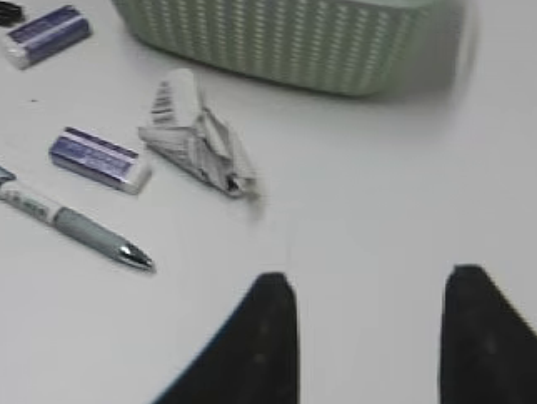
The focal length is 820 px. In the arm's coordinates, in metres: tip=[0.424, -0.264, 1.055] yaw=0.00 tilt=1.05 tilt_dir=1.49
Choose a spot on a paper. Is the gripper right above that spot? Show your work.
Paper: pixel (199, 136)
Going straight down, the gripper lands: below the image
Offset right in the image ≈ -0.052 m
Offset up in the image ≈ 0.217 m
Image right, in the arm's axes = (cos(yaw), sin(yaw)) = (cos(0.00), sin(0.00)) = (1.000, 0.000)
Image up, in the arm's axes = (-sin(yaw), cos(yaw)) = (0.000, 1.000)
Move = offset right * image right + offset up * image up = -0.052 * (1.000, 0.000) + 0.217 * (0.000, 1.000) = (-0.052, 0.217) m
Goal = tip + move = (0.424, -0.264) + (-0.052, 0.217) = (0.372, -0.047) m
Length of the move = sqrt((-0.052)^2 + 0.217^2) = 0.223 m
Lined up (within 0.02 m)? 0.223 >= 0.02, so no
